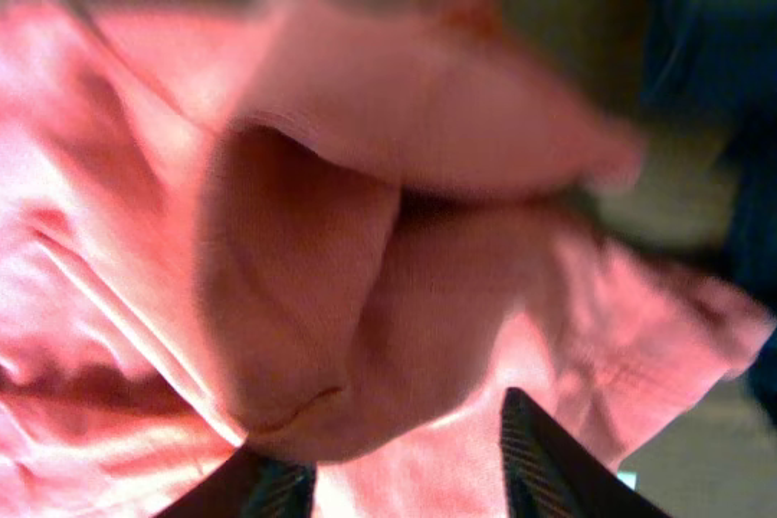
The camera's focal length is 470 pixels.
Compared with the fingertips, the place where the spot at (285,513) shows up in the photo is lower.
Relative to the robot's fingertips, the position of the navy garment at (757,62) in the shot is higher.
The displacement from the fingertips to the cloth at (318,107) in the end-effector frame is 2.6 cm left, 5.4 cm up and 7.2 cm forward.
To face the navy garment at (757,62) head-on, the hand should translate 8.5 cm right and 6.7 cm up.
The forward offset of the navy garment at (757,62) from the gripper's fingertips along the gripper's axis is 5.0 cm.
